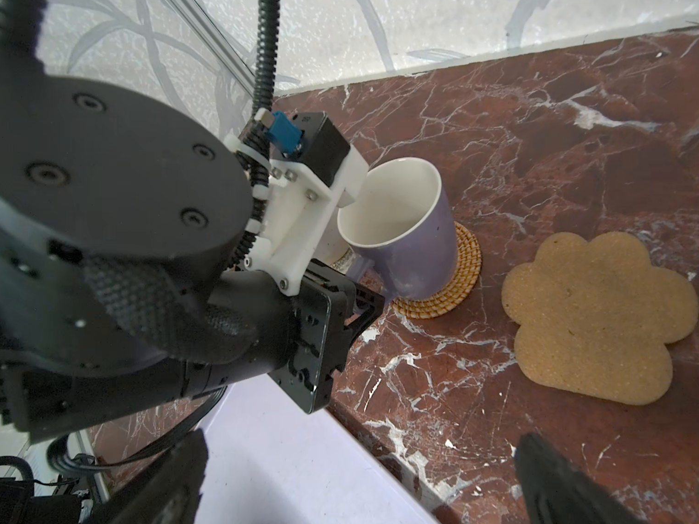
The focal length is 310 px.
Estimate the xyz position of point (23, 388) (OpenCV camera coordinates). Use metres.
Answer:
(-0.103, 0.037, 0.100)

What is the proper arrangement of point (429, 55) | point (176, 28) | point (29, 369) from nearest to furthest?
point (29, 369), point (429, 55), point (176, 28)

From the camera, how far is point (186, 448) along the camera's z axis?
3.33 inches

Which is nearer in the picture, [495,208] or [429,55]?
[495,208]

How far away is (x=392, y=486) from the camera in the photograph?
24.8cm

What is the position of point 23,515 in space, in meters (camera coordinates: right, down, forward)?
(-0.381, 0.278, 0.366)

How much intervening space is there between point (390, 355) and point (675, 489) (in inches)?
7.89

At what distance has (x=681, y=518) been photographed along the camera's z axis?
0.557 feet

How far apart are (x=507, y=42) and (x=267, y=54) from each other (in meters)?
0.41

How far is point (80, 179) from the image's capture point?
2.72 inches

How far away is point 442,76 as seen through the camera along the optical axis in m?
0.45

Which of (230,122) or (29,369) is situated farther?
(230,122)

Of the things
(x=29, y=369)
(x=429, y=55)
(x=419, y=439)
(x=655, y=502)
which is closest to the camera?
(x=29, y=369)

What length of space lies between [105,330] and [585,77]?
0.44m

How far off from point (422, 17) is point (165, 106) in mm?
487

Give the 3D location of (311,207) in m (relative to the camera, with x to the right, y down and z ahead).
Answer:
(-0.022, -0.029, 0.182)

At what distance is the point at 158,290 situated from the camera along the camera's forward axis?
2.72 inches

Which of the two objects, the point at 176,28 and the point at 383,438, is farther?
the point at 176,28

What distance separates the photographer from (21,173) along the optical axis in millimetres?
63

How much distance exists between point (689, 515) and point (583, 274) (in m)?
0.14

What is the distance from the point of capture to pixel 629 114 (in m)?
0.28

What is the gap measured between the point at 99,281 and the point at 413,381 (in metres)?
0.26

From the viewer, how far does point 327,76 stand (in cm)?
64.8
